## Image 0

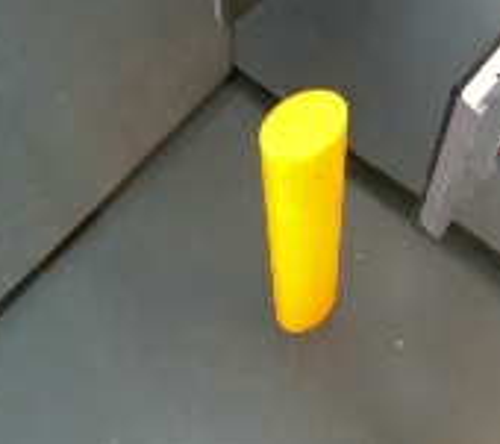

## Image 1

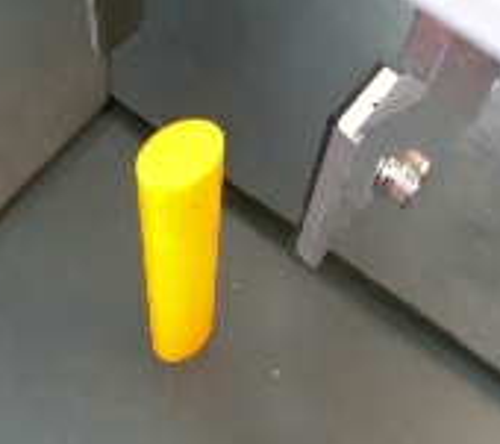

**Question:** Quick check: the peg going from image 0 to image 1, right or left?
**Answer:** left

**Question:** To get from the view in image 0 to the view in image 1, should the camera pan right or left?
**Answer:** right

